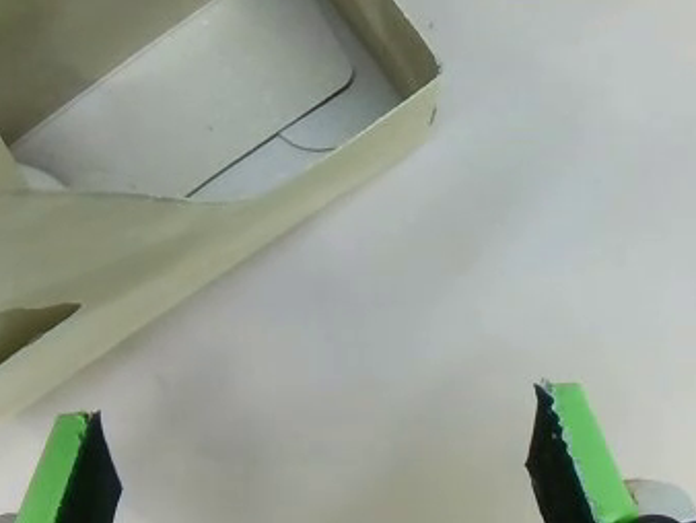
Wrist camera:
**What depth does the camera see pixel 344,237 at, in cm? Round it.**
Depth: 25 cm.

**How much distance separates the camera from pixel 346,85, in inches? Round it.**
That's 10 in.

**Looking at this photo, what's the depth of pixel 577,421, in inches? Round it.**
Its depth is about 5 in.

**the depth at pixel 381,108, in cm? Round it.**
It's 25 cm away.

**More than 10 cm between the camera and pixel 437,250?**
yes

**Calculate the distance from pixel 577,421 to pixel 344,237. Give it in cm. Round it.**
About 13 cm apart.

